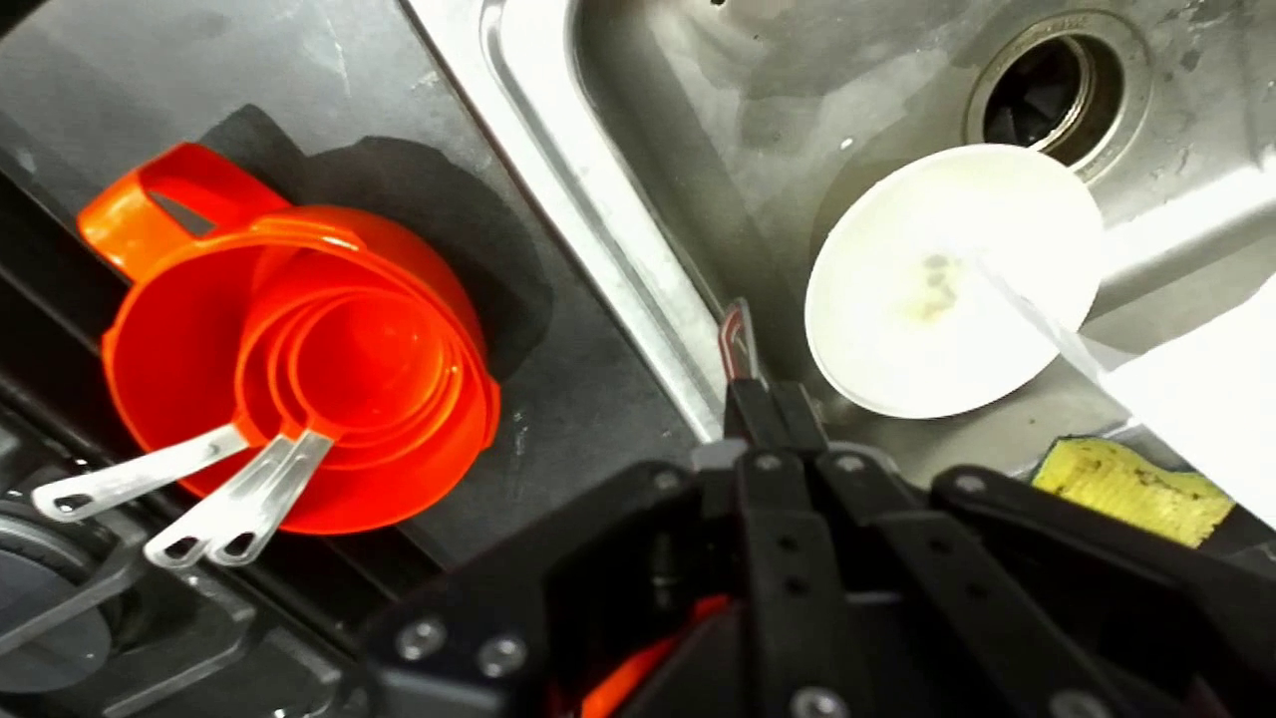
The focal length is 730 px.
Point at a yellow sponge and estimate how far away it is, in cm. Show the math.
Pixel: (1136, 489)
Edges: (1047, 454), (1223, 522)
Size in the image = √((1223 − 1047)² + (522 − 454)²) = 189 px
Real size ≈ 10.8 cm
Depth = focal length × real size ÷ size in the image = 730 × 10.8 ÷ 189 = 41.7 cm
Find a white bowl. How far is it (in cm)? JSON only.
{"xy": [937, 300], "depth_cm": 47.1}
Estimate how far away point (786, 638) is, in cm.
7.9
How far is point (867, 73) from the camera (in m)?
0.44
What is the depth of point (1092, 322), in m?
0.49
